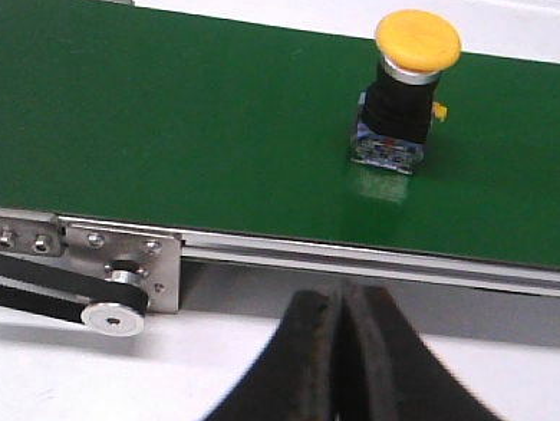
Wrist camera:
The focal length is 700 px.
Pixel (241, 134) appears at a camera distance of 35.3 centimetres.
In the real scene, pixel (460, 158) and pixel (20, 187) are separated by 21.0 centimetres, point to point.
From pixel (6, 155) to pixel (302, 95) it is 14.6 centimetres.
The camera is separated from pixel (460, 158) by 35.6 centimetres.
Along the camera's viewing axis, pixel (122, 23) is 39.3 centimetres out.
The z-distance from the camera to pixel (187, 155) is 34.1 centimetres.
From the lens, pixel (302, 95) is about 37.4 centimetres away.
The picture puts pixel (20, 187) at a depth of 32.0 centimetres.
